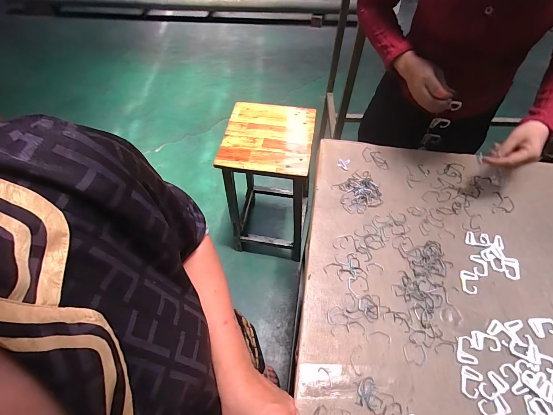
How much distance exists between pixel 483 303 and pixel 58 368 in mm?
612

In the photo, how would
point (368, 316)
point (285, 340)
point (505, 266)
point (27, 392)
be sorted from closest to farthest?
point (27, 392)
point (368, 316)
point (505, 266)
point (285, 340)

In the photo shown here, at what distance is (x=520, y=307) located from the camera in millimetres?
524

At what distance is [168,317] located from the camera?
271 millimetres

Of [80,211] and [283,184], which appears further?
[283,184]

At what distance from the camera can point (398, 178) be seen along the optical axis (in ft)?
2.24

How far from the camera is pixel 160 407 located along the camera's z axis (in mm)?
254

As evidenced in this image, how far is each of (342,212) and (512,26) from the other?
45.3 centimetres

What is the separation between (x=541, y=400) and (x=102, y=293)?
619 millimetres

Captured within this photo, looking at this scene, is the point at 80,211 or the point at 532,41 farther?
the point at 532,41

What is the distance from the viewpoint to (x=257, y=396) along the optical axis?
12.76 inches

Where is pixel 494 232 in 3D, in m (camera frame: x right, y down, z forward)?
(0.442, 0.050, 0.605)

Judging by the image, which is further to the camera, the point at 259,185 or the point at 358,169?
the point at 259,185

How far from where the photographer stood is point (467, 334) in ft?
1.65

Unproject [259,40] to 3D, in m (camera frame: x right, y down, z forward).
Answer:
(-0.132, -1.321, 2.356)

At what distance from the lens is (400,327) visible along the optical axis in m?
0.51

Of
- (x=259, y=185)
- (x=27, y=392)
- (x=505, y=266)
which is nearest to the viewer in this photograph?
(x=27, y=392)

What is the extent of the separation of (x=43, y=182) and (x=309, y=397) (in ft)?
1.46

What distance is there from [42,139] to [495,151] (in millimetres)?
709

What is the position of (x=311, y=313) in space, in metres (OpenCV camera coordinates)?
(0.061, 0.185, 0.519)

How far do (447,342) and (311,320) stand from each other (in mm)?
226

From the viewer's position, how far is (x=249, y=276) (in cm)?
138.3

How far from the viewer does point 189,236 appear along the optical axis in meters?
0.36
